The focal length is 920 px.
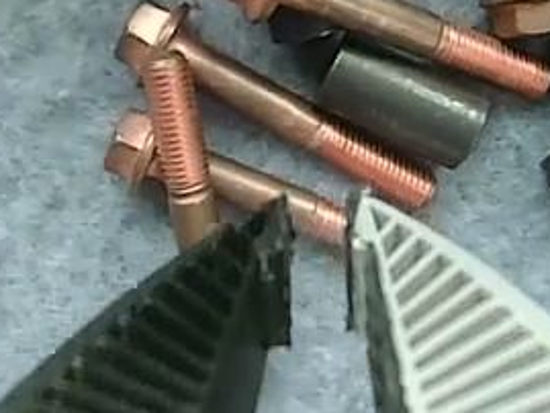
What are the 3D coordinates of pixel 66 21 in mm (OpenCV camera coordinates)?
(-46, -41, 203)

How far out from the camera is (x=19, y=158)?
0.687ft

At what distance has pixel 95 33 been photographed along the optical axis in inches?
7.98

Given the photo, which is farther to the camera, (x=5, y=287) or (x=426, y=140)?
(x=5, y=287)

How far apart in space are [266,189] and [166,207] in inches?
1.01

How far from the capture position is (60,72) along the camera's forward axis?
205 millimetres

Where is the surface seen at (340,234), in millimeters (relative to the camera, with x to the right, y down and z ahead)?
(14, 6, 199)

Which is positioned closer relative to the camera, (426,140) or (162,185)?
(426,140)

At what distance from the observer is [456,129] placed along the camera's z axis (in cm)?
18.7

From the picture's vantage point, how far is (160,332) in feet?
0.352

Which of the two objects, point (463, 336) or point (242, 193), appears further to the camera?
point (242, 193)

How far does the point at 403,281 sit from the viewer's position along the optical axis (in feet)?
0.345

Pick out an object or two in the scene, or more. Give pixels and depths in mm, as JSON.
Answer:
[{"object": "bolt", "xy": [387, 21], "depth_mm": 179}]

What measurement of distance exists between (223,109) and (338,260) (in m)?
0.043

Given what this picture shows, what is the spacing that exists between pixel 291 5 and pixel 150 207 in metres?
0.061

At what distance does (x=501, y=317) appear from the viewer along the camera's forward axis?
97 mm

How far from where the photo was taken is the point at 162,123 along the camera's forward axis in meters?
0.183

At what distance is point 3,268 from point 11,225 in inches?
0.39
